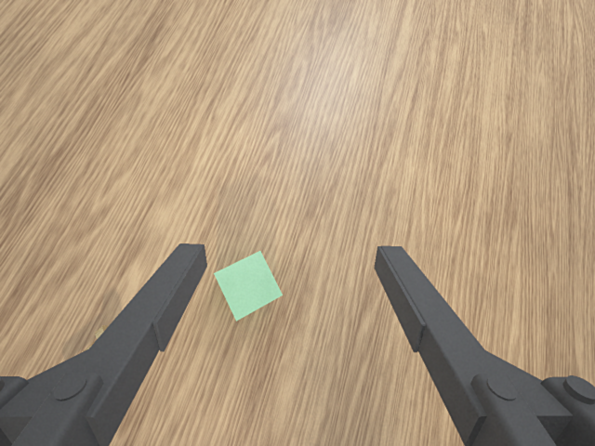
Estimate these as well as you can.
**Question:** please estimate depth for the cube located at (247, 284)
No need to be exact.
**Answer:** about 0.18 m

**Question:** please estimate depth for the surface at (166, 92)
No need to be exact.
**Answer:** about 0.24 m

**Question:** please estimate depth for the surface at (411, 13)
No need to be exact.
**Answer:** about 0.33 m

**Question:** please estimate depth for the surface at (585, 88)
No need to be exact.
**Answer:** about 0.38 m

**Question:** please estimate depth for the surface at (305, 269)
No need to be exact.
**Answer:** about 0.23 m

**Question:** please estimate depth for the surface at (239, 221)
No need to be exact.
**Answer:** about 0.22 m

